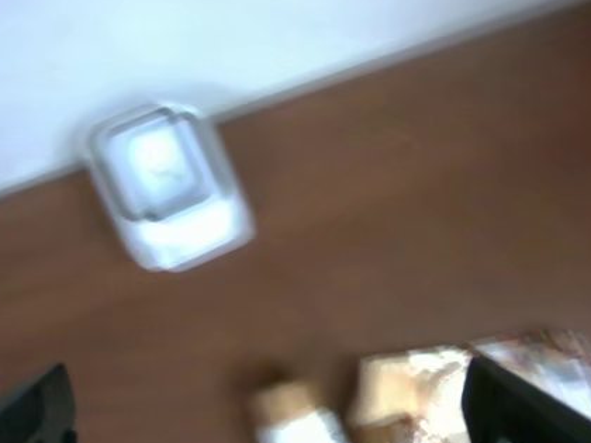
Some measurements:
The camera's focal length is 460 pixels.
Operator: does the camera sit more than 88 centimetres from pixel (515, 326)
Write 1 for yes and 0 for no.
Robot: 0
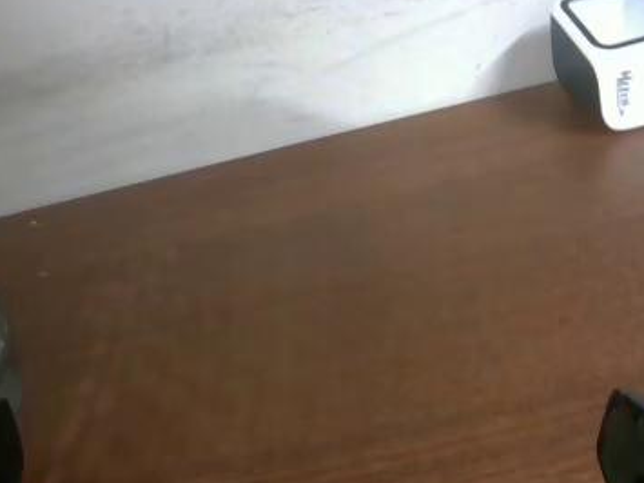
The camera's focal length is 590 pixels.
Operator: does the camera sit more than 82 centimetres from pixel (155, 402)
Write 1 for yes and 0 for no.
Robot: 0
